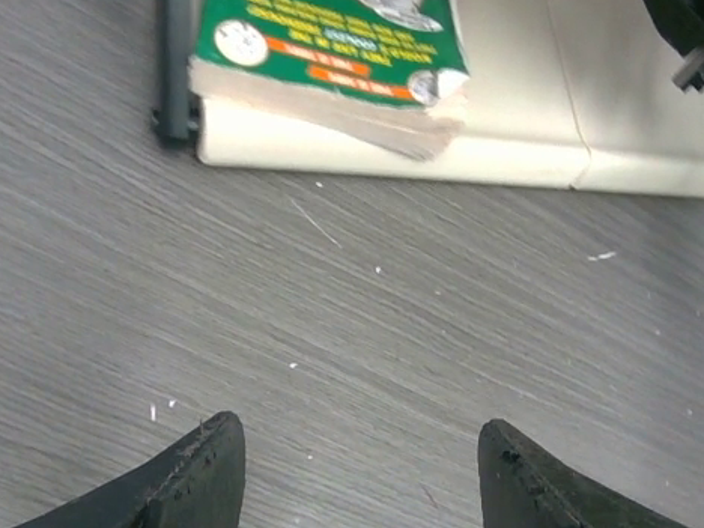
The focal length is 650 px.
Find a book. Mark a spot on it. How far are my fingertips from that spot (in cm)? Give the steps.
Where the fingertips would meet: pixel (359, 432), depth ≈ 14.9 cm
Book: pixel (340, 57), depth ≈ 30.3 cm
Ahead = object depth − fingertip depth = 30.3 − 14.9 = 15.4 cm
Right of the fingertips ≈ -1.1 cm
Down from the fingertips ≈ -15.7 cm
Distance = √(ahead² + right² + down²) = √(15.4² + (-1.1)² + (-15.7)²) = 22.0 cm
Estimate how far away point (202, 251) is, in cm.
31.7
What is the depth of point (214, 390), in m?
0.303
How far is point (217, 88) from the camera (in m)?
0.288
